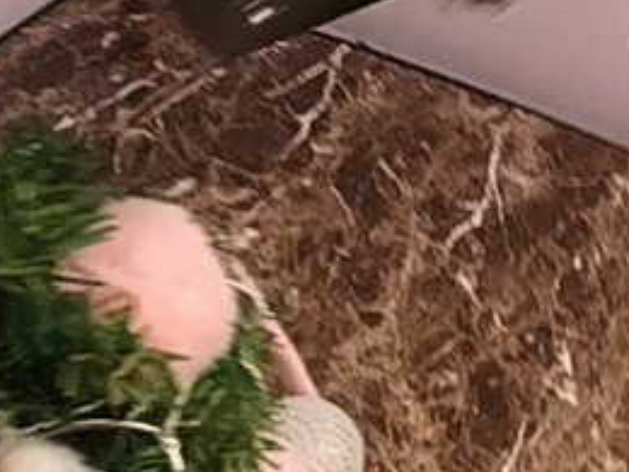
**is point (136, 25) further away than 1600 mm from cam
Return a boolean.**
False

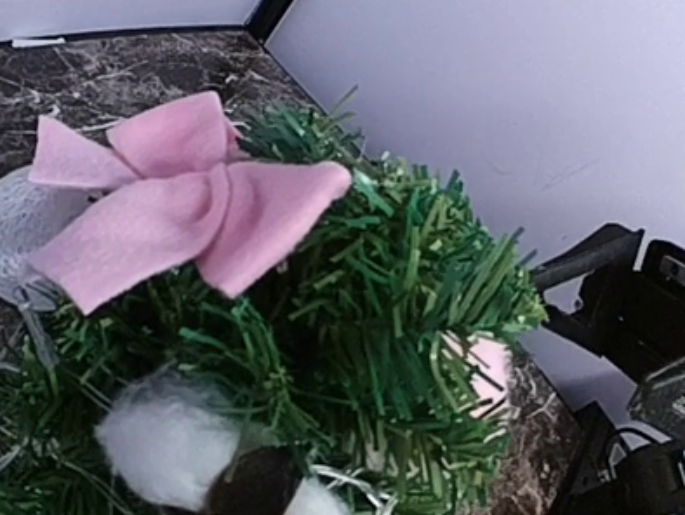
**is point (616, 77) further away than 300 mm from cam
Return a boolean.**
True

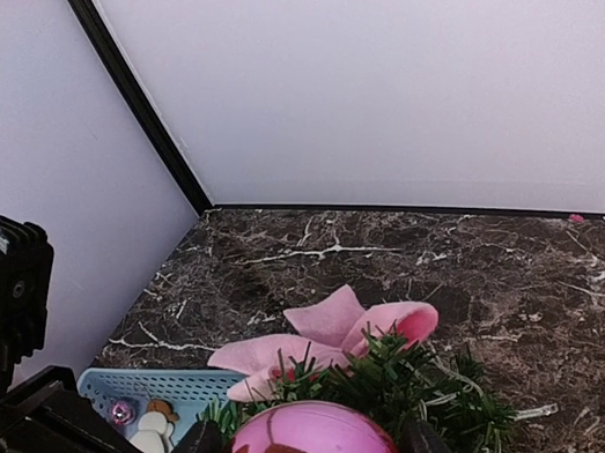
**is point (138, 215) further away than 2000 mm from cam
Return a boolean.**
False

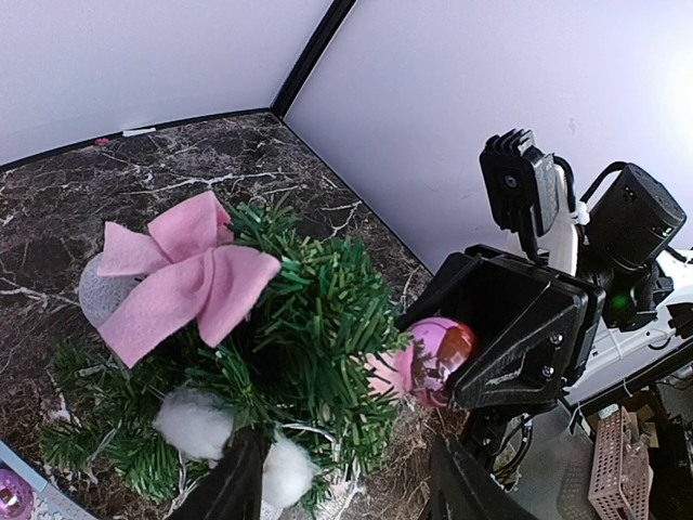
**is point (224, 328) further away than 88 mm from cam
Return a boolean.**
True

